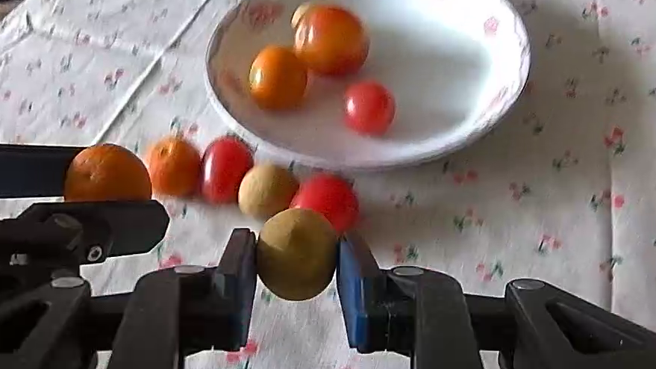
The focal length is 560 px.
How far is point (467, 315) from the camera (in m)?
0.081
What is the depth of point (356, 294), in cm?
10.5
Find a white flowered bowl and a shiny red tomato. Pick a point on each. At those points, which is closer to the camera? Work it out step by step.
White flowered bowl: pixel (447, 39), depth ≈ 33.2 cm
Shiny red tomato: pixel (369, 103), depth ≈ 27.9 cm
Depths: 27.9 < 33.2
Closer: shiny red tomato
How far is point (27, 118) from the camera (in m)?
0.347
